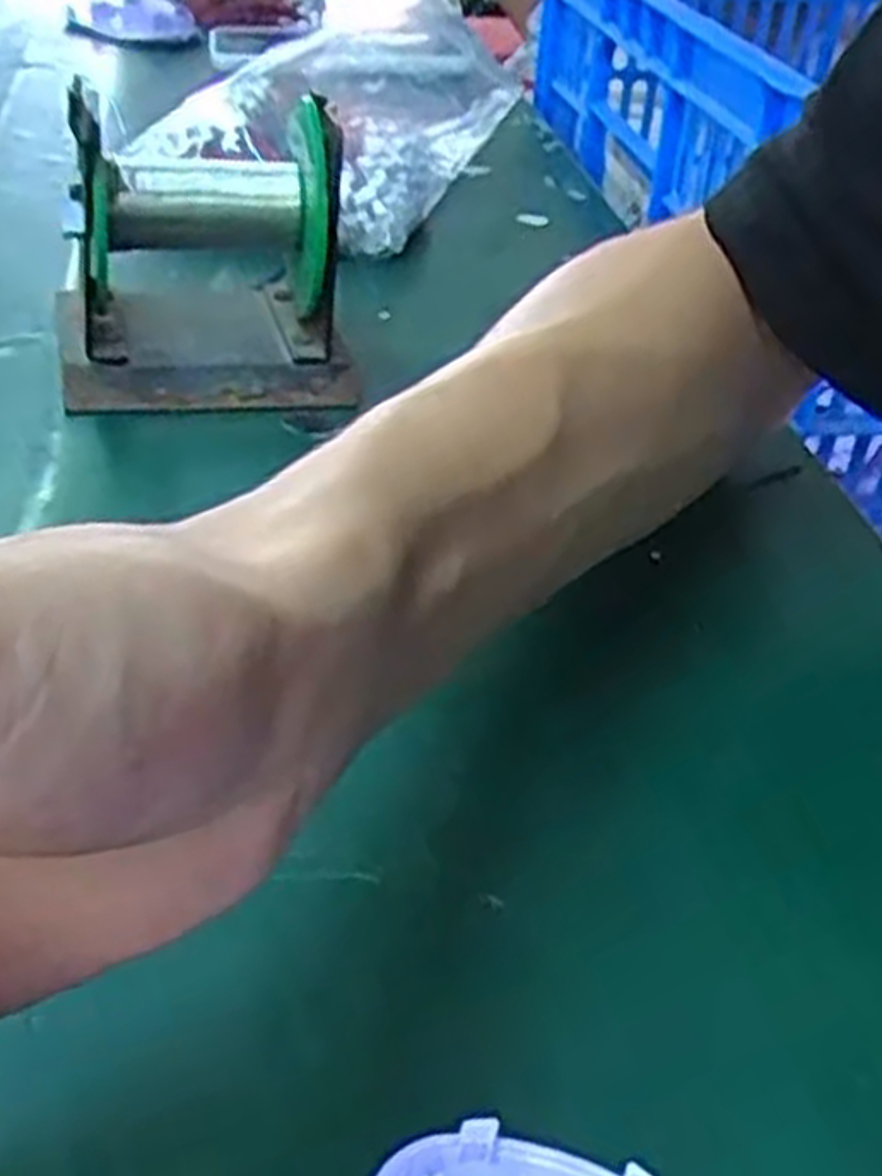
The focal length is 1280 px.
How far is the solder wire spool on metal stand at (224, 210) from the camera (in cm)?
42.6
